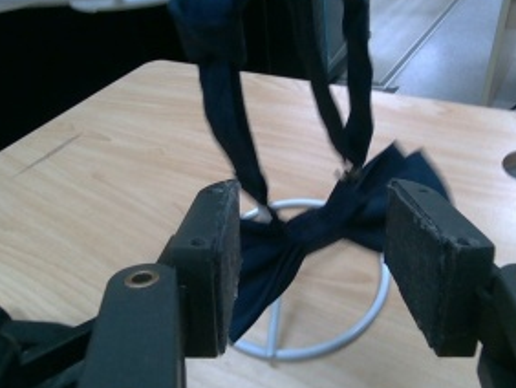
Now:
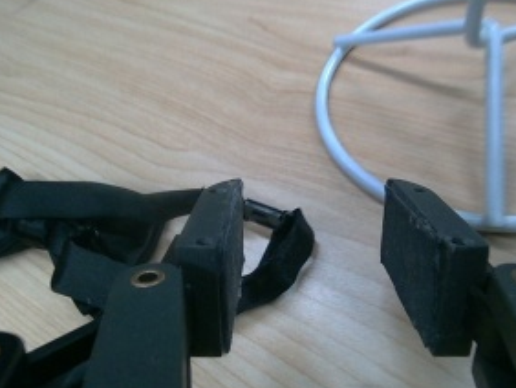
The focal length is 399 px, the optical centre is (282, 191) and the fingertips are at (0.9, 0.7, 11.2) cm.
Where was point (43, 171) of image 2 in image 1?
[22, 306]
